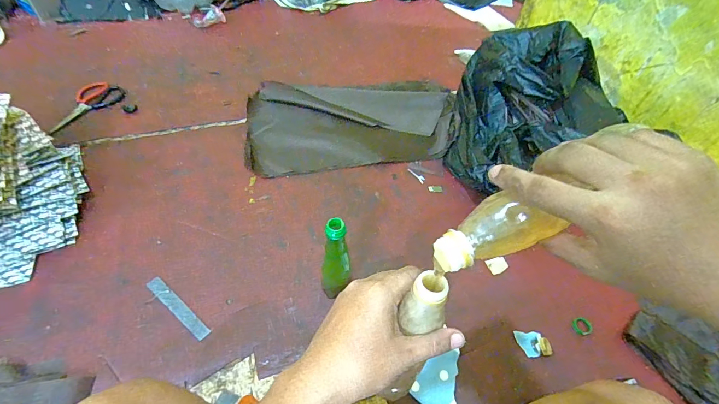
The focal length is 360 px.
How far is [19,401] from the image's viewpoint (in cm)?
54.4

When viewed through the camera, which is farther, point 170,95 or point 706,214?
point 170,95

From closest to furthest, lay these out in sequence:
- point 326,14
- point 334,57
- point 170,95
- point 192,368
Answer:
point 192,368
point 170,95
point 334,57
point 326,14

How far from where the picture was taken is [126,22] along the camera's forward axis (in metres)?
1.522

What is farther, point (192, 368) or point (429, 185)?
point (429, 185)

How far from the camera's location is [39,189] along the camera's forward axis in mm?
717

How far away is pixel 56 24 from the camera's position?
143.4cm

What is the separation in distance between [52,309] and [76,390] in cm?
18.4

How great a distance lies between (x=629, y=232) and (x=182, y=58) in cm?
145.6

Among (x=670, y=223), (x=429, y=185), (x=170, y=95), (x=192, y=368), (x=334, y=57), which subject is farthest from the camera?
(x=334, y=57)

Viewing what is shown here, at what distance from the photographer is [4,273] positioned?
68.9 centimetres

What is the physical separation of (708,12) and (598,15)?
0.305m

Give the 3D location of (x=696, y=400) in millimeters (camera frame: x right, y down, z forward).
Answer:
(566, 334, 616)

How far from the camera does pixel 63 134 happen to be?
940mm

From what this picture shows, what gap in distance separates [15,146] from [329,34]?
1149mm

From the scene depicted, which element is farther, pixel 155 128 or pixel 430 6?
pixel 430 6

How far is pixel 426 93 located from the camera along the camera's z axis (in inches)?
45.71

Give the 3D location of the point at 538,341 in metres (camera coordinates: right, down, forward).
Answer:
(0.320, 0.250, 0.653)

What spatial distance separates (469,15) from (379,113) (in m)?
1.066

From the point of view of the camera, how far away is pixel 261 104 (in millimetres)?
1059

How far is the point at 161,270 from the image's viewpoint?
2.316 feet

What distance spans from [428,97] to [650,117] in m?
0.655

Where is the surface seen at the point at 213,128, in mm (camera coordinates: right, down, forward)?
(-410, -207, 1005)
